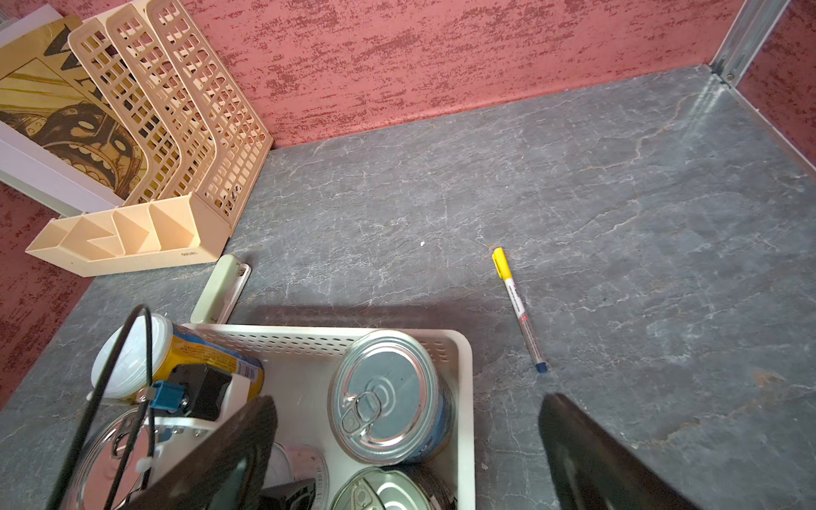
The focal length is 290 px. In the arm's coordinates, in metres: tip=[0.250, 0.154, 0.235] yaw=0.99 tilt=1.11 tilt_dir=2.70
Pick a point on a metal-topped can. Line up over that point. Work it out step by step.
Metal-topped can: pixel (397, 375)
Going straight down, the gripper lands at: (457, 445)
Offset right in the image ≈ -0.038 m
Offset up in the image ≈ 0.041 m
Image right, in the arm's axes = (cos(yaw), sin(yaw)) = (cos(0.99), sin(0.99)) = (0.549, 0.836)
Image up, in the arm's axes = (-sin(yaw), cos(yaw)) = (-0.836, 0.549)
Move = offset right · image right + offset up · image up = -0.038 · (0.549, 0.836) + 0.041 · (-0.836, 0.549) = (-0.055, -0.009) m
Goal = tip + move = (0.250, 0.154) + (-0.055, -0.009) = (0.195, 0.145) m
Length of the move = √((-0.055)² + (-0.009)²) = 0.056 m
Already lined up (within 0.02 m)? 0.056 ≥ 0.02, so no
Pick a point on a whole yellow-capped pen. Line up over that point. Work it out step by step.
Whole yellow-capped pen: pixel (518, 309)
Going straight down, the gripper lands at: (457, 445)
Offset right in the image ≈ 0.071 m
Offset up in the image ≈ 0.124 m
Image right, in the arm's axes = (cos(yaw), sin(yaw)) = (cos(0.99), sin(0.99)) = (0.549, 0.836)
Image up, in the arm's axes = (-sin(yaw), cos(yaw)) = (-0.836, 0.549)
Move = offset right · image right + offset up · image up = 0.071 · (0.549, 0.836) + 0.124 · (-0.836, 0.549) = (-0.065, 0.127) m
Goal = tip + move = (0.250, 0.154) + (-0.065, 0.127) = (0.185, 0.281) m
Length of the move = √((-0.065)² + 0.127²) = 0.143 m
Already lined up (within 0.02 m)? 0.143 ≥ 0.02, so no
